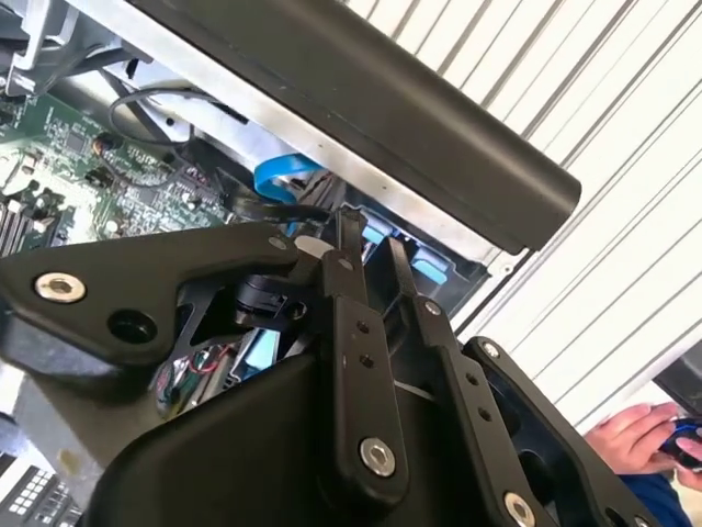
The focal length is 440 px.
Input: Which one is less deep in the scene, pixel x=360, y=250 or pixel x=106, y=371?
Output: pixel x=106, y=371
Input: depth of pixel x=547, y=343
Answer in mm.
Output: 395
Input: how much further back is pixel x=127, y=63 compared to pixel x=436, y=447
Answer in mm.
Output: 129
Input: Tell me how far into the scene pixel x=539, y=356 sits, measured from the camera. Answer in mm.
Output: 401
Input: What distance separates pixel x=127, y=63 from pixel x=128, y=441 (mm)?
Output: 207
